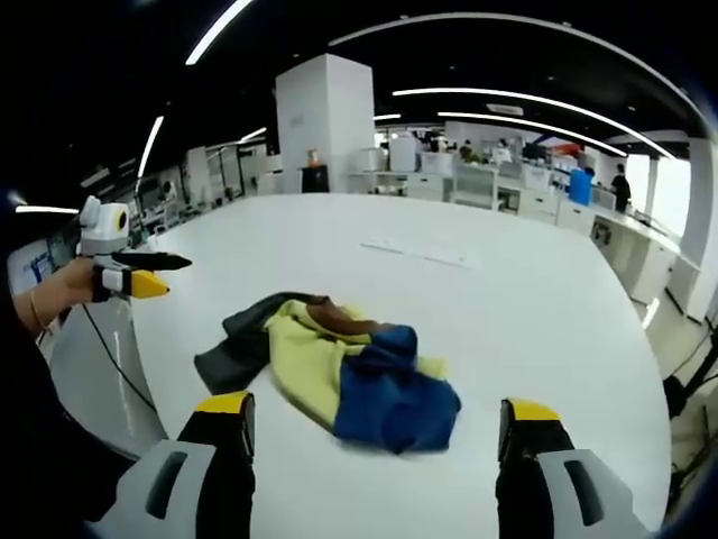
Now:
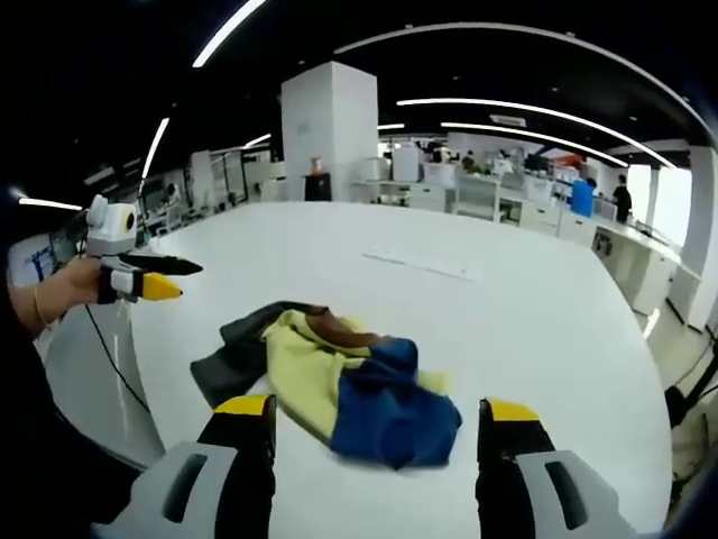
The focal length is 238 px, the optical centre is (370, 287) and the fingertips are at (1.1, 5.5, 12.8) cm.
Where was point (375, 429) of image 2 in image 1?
[376, 414]
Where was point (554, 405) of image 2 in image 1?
[553, 392]
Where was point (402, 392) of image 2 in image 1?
[401, 377]
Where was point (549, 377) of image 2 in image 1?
[547, 365]
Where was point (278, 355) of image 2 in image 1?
[280, 345]
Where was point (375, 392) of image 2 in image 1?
[375, 377]
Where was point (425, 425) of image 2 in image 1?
[425, 409]
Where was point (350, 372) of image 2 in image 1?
[352, 359]
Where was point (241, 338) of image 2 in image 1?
[243, 330]
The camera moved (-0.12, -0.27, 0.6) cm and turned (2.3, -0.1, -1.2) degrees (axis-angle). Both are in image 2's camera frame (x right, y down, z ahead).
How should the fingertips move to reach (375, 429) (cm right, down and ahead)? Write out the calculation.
Same point in image 1: (376, 414)
Lens distortion: too large to triangulate
Depth ~ 18.5 cm
Right of the camera ~ 0.4 cm
Down from the camera ~ 12.7 cm
Offset = (right, down, depth) - fingertips = (0.4, 12.7, 18.5) - (1.1, 5.5, 12.8) = (-0.7, 7.2, 5.7) cm
Would the fingertips close on that exact spot? no
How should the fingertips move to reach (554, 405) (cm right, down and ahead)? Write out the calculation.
Same point in image 1: (553, 392)
Lens distortion: too large to triangulate
Depth ~ 18.5 cm
Right of the camera ~ 21.0 cm
Down from the camera ~ 13.6 cm
Offset = (right, down, depth) - fingertips = (21.0, 13.6, 18.5) - (1.1, 5.5, 12.8) = (19.9, 8.1, 5.7) cm
Would the fingertips close on that exact spot? no
